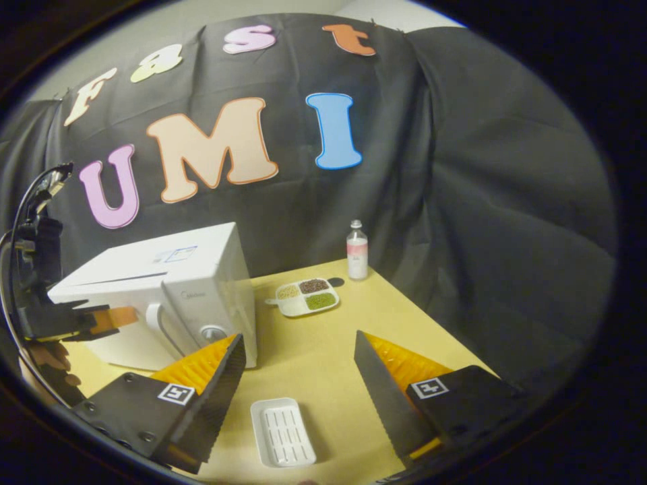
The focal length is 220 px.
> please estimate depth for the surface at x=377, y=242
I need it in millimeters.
808 millimeters
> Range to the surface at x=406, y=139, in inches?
27 inches
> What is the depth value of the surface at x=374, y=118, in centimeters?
62 centimeters
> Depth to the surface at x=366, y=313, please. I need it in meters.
0.50 meters
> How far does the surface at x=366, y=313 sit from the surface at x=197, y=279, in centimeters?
40 centimeters
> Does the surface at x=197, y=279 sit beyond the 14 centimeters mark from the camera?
Yes
